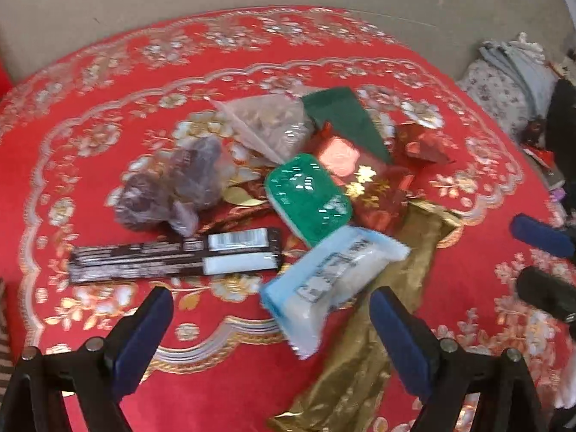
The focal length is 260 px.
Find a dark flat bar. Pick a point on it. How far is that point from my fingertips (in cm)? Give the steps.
Where the fingertips would meet: pixel (269, 284), depth ≈ 13.1 cm
Dark flat bar: pixel (176, 255), depth ≈ 14.4 cm
Forward = object depth − fingertip depth = 14.4 − 13.1 = 1.3 cm
Right of the fingertips ≈ -5.4 cm
Down from the fingertips ≈ -1.2 cm
Total distance = √(forward² + right² + down²) = √(1.3² + (-5.4)² + (-1.2)²) = 5.7 cm
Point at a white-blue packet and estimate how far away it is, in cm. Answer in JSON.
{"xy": [330, 277], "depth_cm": 12.4}
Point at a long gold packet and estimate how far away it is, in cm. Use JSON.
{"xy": [365, 328], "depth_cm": 12.0}
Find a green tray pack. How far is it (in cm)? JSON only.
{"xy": [309, 195], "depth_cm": 15.9}
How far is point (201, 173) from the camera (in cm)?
13.9
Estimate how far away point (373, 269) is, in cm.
13.0
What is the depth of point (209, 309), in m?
0.14
